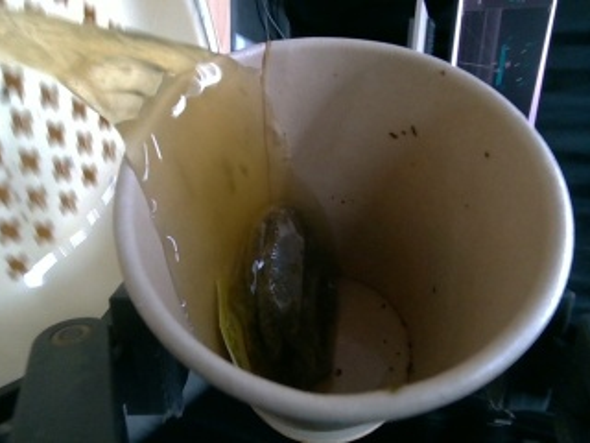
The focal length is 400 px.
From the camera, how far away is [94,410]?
51 mm

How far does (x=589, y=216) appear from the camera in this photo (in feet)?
6.29

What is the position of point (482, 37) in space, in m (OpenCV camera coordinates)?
(0.753, -0.739, 1.618)

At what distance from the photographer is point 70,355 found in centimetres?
6.0

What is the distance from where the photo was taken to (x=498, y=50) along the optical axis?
5.297 ft

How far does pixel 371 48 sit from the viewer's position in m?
0.09

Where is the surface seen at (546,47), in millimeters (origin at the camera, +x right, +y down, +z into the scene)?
(974, -676, 1559)

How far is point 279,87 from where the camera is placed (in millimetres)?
95

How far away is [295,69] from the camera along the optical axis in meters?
0.09

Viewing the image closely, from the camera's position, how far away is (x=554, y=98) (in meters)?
1.79

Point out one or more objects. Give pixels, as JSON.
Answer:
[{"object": "brown liquid", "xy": [201, 157]}]
